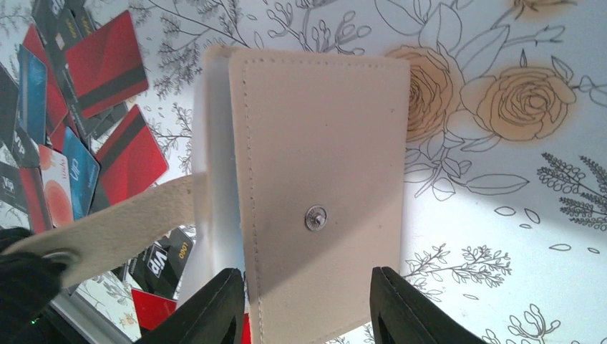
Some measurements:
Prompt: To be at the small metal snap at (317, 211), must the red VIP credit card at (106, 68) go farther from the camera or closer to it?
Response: closer

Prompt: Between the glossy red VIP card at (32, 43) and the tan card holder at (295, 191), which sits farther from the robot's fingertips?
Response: the glossy red VIP card

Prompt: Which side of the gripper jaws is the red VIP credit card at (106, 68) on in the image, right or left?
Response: left

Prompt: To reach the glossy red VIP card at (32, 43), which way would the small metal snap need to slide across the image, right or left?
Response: left

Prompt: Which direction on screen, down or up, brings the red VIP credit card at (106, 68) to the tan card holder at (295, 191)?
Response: down

